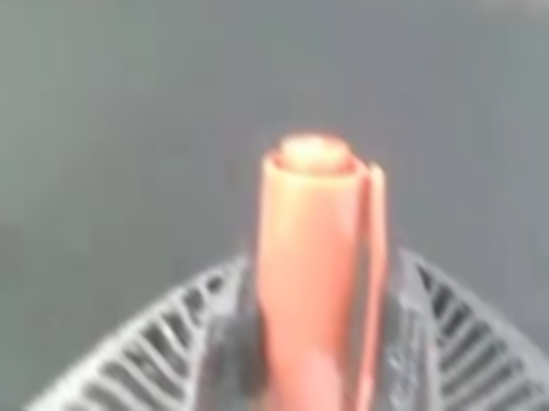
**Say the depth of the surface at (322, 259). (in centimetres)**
I'd say 12.8 cm.

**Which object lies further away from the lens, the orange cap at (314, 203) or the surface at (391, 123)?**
The surface at (391, 123) is more distant.

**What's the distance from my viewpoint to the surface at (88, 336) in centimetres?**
Looks like 39.2 cm.

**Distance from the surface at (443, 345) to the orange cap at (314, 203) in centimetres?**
The distance is about 2.6 cm.

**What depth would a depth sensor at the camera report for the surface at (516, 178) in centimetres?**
Somewhere near 43.9 cm.

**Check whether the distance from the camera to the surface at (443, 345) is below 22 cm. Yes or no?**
Yes

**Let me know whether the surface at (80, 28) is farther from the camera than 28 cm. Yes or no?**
Yes

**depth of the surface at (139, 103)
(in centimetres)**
43.5 cm or so.

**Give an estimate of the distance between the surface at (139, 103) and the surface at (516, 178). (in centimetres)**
~17.8 cm

